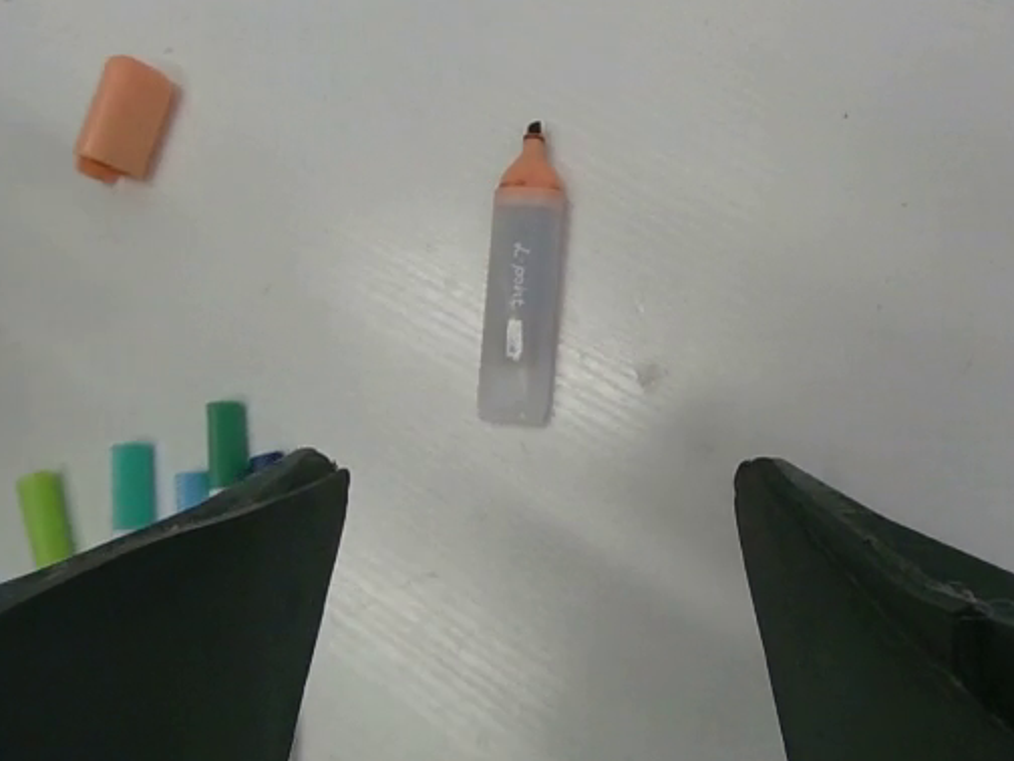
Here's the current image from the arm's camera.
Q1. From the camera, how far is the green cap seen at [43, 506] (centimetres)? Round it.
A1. Roughly 28 cm.

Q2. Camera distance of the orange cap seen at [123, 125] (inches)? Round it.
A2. Roughly 11 in.

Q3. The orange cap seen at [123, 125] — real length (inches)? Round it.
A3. Roughly 2 in.

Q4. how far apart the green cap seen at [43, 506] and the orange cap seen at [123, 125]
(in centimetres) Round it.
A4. Roughly 14 cm.

